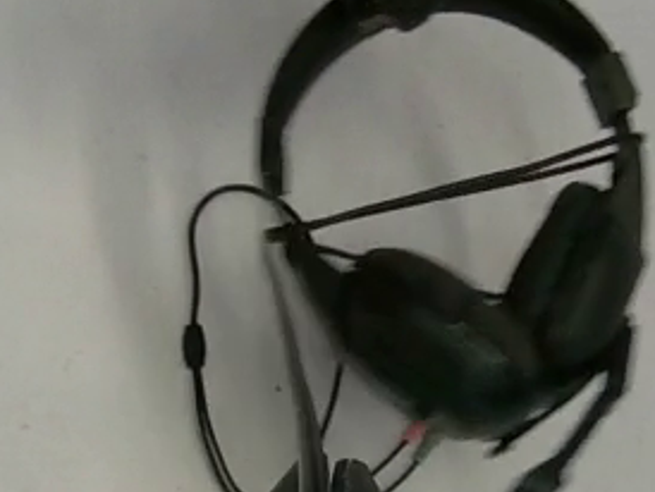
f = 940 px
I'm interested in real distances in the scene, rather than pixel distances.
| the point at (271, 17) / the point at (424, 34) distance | 9.3 centimetres. |
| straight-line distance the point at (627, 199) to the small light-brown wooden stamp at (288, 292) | Small light-brown wooden stamp not visible. |
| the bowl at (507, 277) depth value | Not in this picture. |
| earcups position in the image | (441, 328) |
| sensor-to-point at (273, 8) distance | 53.6 centimetres. |
